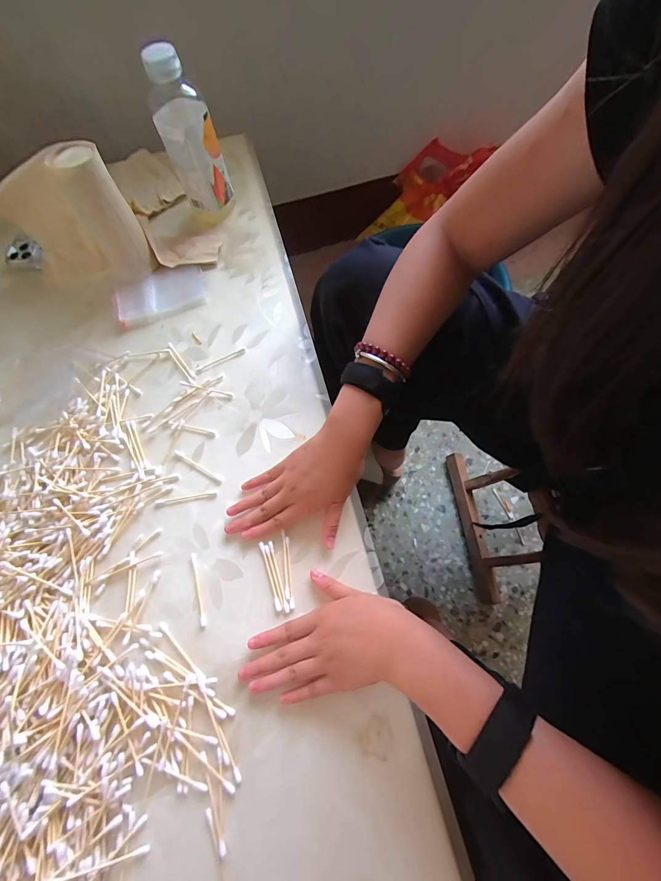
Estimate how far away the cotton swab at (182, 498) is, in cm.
38.8
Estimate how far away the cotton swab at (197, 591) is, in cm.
35.4
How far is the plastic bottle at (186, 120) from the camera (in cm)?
45.3
